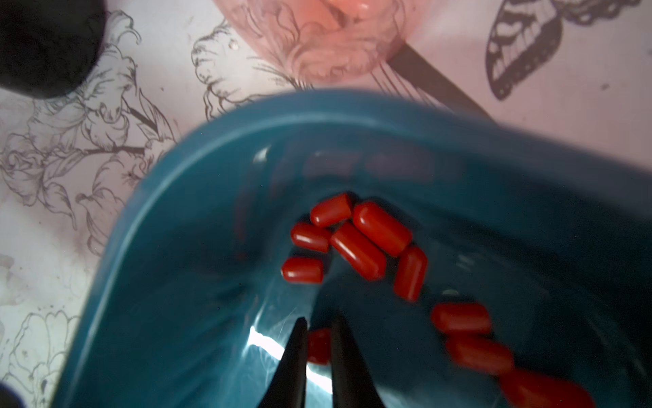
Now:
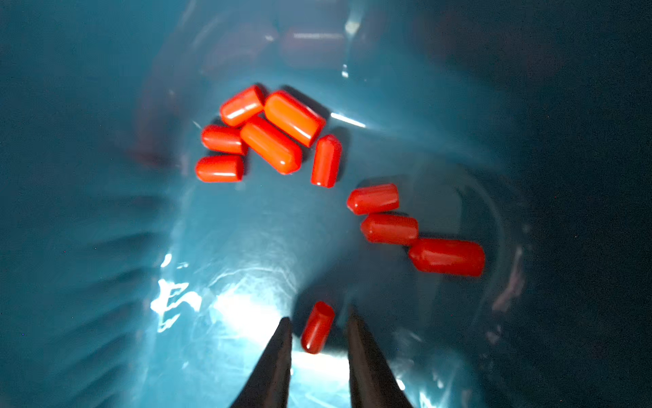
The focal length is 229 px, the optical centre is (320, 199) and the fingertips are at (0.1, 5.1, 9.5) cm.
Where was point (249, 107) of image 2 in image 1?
[339, 213]
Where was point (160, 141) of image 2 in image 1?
[252, 236]
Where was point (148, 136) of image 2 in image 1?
[242, 232]
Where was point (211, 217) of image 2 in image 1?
[288, 306]
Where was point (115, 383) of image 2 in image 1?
out of view
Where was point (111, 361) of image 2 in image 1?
out of view
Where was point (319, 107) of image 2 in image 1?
[408, 219]
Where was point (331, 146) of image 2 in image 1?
[418, 260]
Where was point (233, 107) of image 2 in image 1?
[323, 211]
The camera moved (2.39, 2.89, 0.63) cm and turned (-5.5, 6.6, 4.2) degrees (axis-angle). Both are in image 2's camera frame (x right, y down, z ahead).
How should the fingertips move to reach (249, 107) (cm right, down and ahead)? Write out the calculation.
In image 1: (339, 213)
Lens distortion: small, but non-square pixels can throw off triangulation
Depth by eye: about 8.6 cm
Right of the camera: about -2.7 cm
Down from the camera: about -3.2 cm
From the fingertips = (right, down, depth) - fingertips = (-2.7, -3.2, 8.6) - (0.1, 5.1, 9.5) = (-2.8, -8.3, -0.9) cm
Between the fingers? no
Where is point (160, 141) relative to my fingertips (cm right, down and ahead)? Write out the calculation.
In image 1: (252, 236)
Lens distortion: small, but non-square pixels can throw off triangulation
Depth by eye: about 8.6 cm
Right of the camera: about -6.0 cm
Down from the camera: about -2.0 cm
From the fingertips = (right, down, depth) - fingertips = (-6.0, -2.0, 8.6) - (0.1, 5.1, 9.5) = (-6.1, -7.1, -0.9) cm
Between the fingers? no
